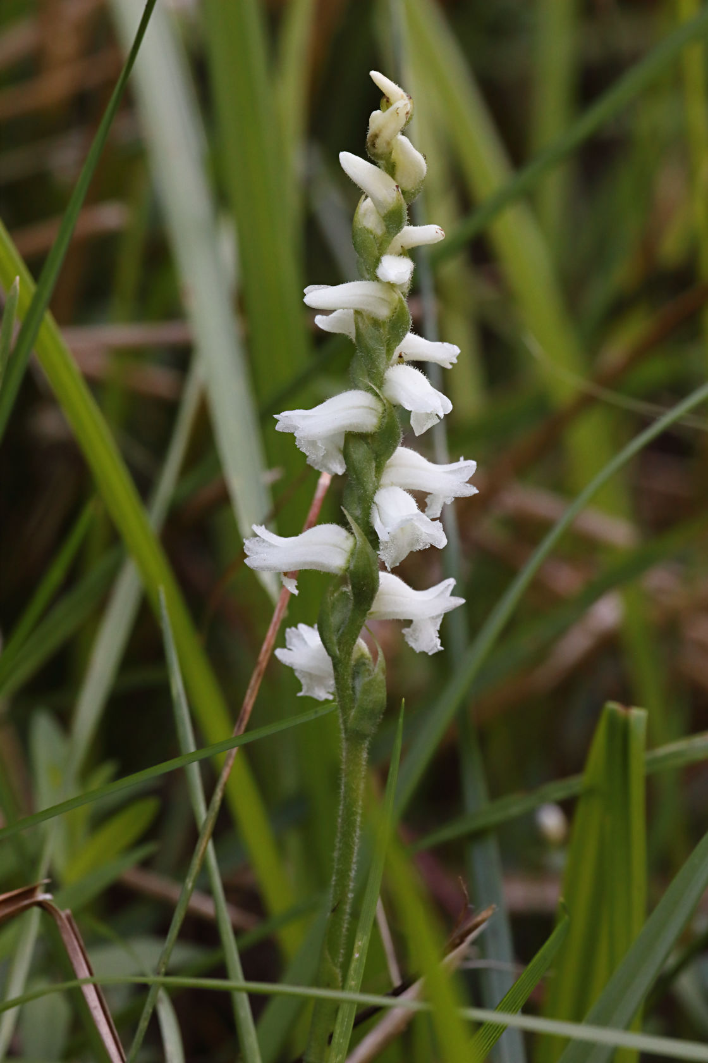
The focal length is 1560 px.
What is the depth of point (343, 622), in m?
0.164
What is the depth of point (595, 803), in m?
0.199
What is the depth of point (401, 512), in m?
0.158
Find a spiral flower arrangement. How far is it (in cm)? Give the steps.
Position in the image: (372, 488)
Edges: (320, 1053), (394, 86)
Size in the image = sqrt((394 - 320)^2 + (1053 - 86)^2) = 970 px
True size ≈ 10.2 cm
Distance from the camera = focal length * true size / size in the image = 1560 * 10.2 / 970 = 16.4 cm
